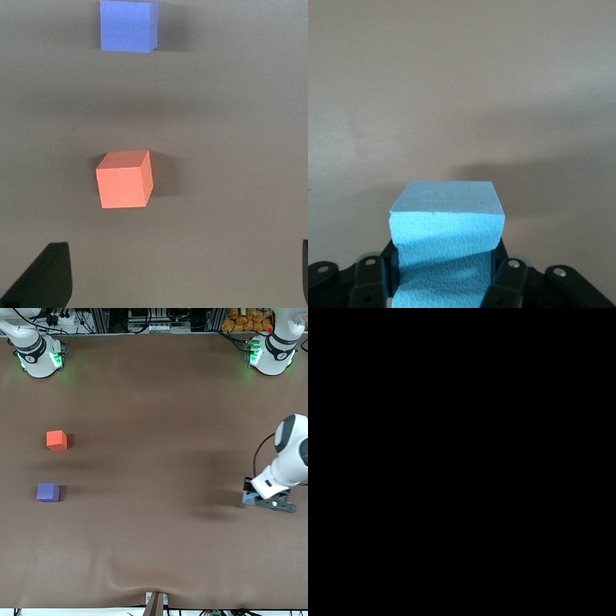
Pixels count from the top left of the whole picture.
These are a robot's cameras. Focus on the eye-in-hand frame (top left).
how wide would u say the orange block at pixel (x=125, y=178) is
3.1 inches.
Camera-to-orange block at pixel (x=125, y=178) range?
20.8 inches.
